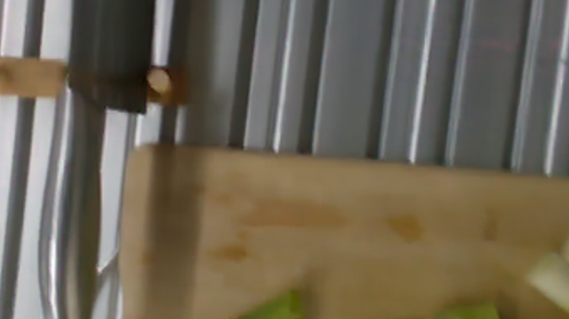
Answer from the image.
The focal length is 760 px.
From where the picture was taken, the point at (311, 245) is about 0.416 metres away.
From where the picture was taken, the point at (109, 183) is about 0.418 metres away.
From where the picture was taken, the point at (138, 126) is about 0.418 metres away.
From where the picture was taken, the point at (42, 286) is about 0.332 metres away.
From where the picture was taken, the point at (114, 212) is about 0.418 metres away.
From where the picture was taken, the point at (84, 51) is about 0.335 metres away.
